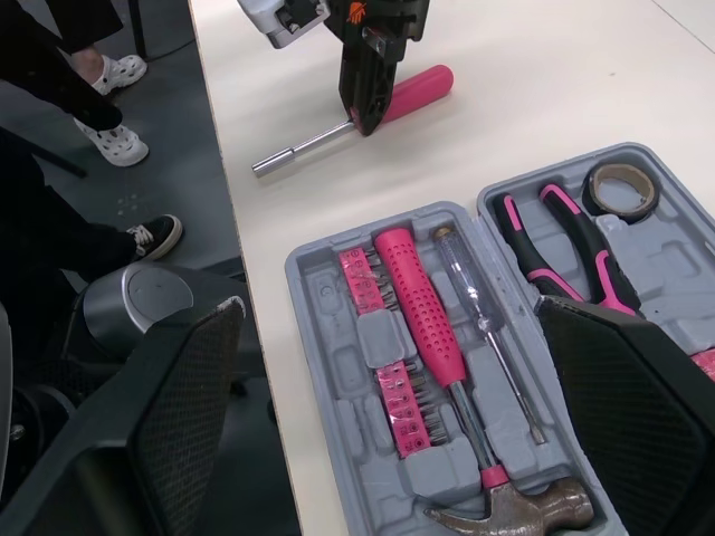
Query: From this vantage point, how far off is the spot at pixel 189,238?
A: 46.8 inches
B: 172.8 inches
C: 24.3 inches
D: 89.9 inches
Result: A
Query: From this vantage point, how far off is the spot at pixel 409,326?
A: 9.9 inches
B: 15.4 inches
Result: A
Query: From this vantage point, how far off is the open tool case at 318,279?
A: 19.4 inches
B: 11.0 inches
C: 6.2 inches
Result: B
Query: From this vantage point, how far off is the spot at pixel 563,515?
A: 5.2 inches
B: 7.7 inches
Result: B
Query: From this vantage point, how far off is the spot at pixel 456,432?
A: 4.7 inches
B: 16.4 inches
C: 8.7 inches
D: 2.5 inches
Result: C
